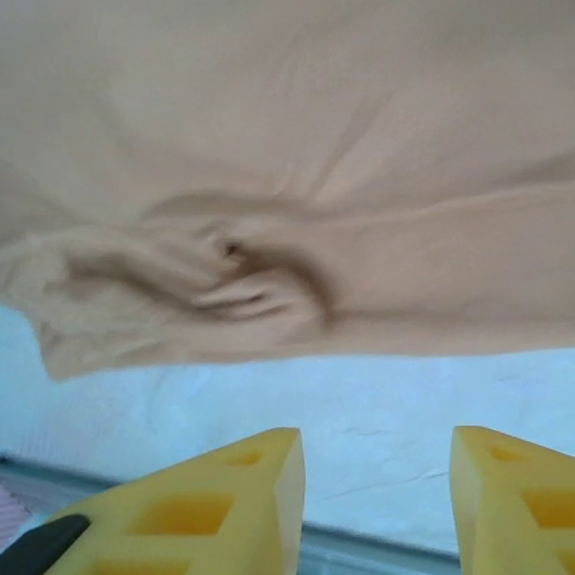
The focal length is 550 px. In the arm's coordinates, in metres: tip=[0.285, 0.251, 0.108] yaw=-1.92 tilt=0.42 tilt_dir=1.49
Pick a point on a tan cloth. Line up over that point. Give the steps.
Tan cloth: at (236, 136)
Going straight down, the gripper lands at: (501, 203)
Offset right in the image ≈ -0.096 m
Offset up in the image ≈ 0.009 m
Image right, in the arm's axes = (cos(yaw), sin(yaw)) = (cos(-1.92), sin(-1.92)) = (-0.342, -0.940)
Image up, in the arm's axes = (-sin(yaw), cos(yaw)) = (0.940, -0.342)
Move = offset right × image right + offset up × image up = -0.096 × (-0.342, -0.940) + 0.009 × (0.940, -0.342) = (0.041, 0.087) m
Target = tip + move = (0.285, 0.251) + (0.041, 0.087) = (0.326, 0.338) m
Distance to move = √(0.041² + 0.087²) = 0.096 m
Already lined up (within 0.02 m)? 0.096 ≥ 0.02, so no
